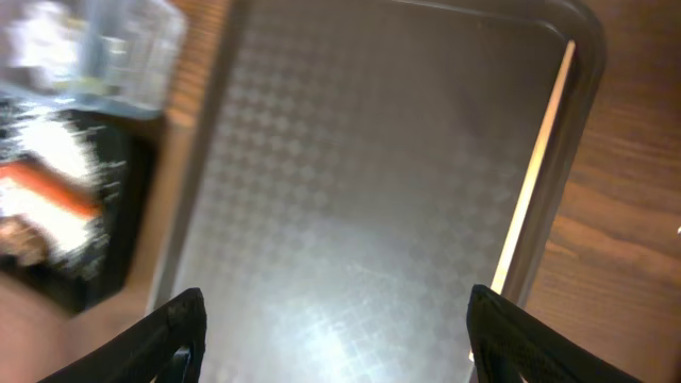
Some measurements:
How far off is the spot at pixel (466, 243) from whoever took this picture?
Roughly 265mm.

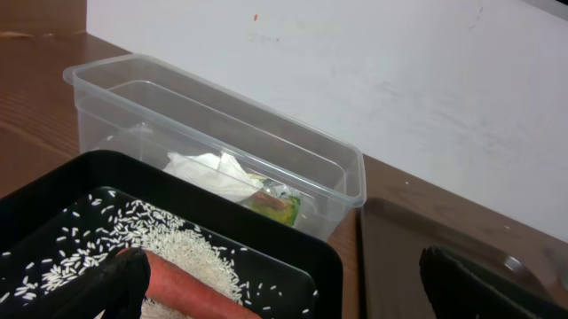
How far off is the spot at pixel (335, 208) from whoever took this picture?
Roughly 292mm.

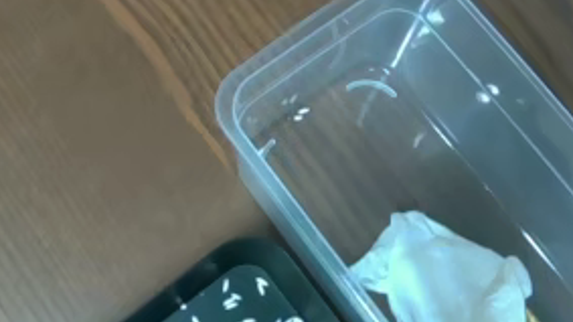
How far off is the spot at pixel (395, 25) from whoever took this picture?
Roughly 374mm.

